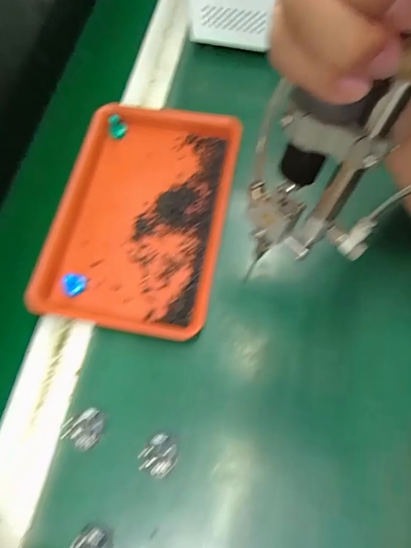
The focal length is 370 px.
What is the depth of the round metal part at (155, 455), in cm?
28.2
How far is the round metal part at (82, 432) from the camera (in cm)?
29.3
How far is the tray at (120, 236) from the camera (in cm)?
35.9
